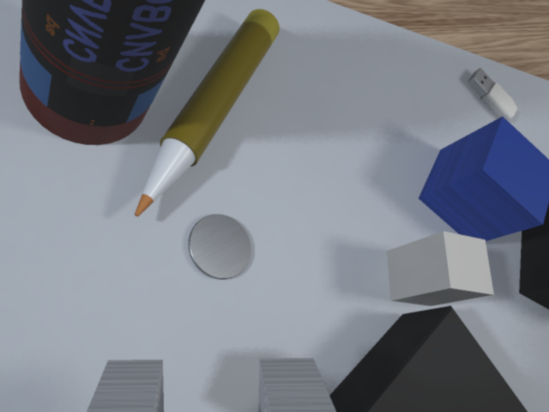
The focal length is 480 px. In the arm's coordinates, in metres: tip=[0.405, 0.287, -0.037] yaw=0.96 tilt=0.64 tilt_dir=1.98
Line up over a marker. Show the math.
Marker: at (210, 104)
Going straight down, the gripper lands at: (168, 382)
Gap right in the image ≈ 0.009 m
Gap up in the image ≈ 0.098 m
Image right, in the arm's axes = (cos(yaw), sin(yaw)) = (cos(0.96), sin(0.96)) = (0.574, 0.819)
Image up, in the arm's axes = (-sin(yaw), cos(yaw)) = (-0.819, 0.574)
Move = gap right * image right + gap up * image up = 0.009 * (0.574, 0.819) + 0.098 * (-0.819, 0.574) = (-0.075, 0.064) m
Target = tip + move = (0.405, 0.287) + (-0.075, 0.064) = (0.330, 0.351) m
Length of the move = sqrt((-0.075)^2 + 0.064^2) = 0.099 m
Already lined up (within 0.02 m)? 0.099 >= 0.02, so no
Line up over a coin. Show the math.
Coin: at (219, 246)
Going straight down, the gripper lands at: (168, 382)
Gap right in the image ≈ 0.018 m
Gap up in the image ≈ 0.047 m
Image right, in the arm's axes = (cos(yaw), sin(yaw)) = (cos(0.96), sin(0.96)) = (0.574, 0.819)
Image up, in the arm's axes = (-sin(yaw), cos(yaw)) = (-0.819, 0.574)
Move = gap right * image right + gap up * image up = 0.018 * (0.574, 0.819) + 0.047 * (-0.819, 0.574) = (-0.028, 0.042) m
Target = tip + move = (0.405, 0.287) + (-0.028, 0.042) = (0.377, 0.329) m
Length of the move = sqrt((-0.028)^2 + 0.042^2) = 0.050 m
Already lined up (within 0.02 m)? 0.050 >= 0.02, so no
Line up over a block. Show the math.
Block: at (439, 269)
Going straight down, the gripper lands at: (168, 382)
Gap right in the image ≈ 0.098 m
Gap up in the image ≈ 0.039 m
Image right, in the arm's axes = (cos(yaw), sin(yaw)) = (cos(0.96), sin(0.96)) = (0.574, 0.819)
Image up, in the arm's axes = (-sin(yaw), cos(yaw)) = (-0.819, 0.574)
Move = gap right * image right + gap up * image up = 0.098 * (0.574, 0.819) + 0.039 * (-0.819, 0.574) = (0.024, 0.103) m
Target = tip + move = (0.405, 0.287) + (0.024, 0.103) = (0.429, 0.390) m
Length of the move = sqrt(0.024^2 + 0.103^2) = 0.106 m
Already lined up (within 0.02 m)? 0.106 >= 0.02, so no
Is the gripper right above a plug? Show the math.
Plug: at (492, 94)
Going straight down, the gripper lands at: (168, 382)
Gap right in the image ≈ 0.181 m
Gap up in the image ≈ 0.149 m
Image right, in the arm's axes = (cos(yaw), sin(yaw)) = (cos(0.96), sin(0.96)) = (0.574, 0.819)
Image up, in the arm's axes = (-sin(yaw), cos(yaw)) = (-0.819, 0.574)
Move = gap right * image right + gap up * image up = 0.181 * (0.574, 0.819) + 0.149 * (-0.819, 0.574) = (-0.018, 0.234) m
Target = tip + move = (0.405, 0.287) + (-0.018, 0.234) = (0.387, 0.521) m
Length of the move = sqrt((-0.018)^2 + 0.234^2) = 0.235 m
Lined up (within 0.02 m)? 0.235 >= 0.02, so no
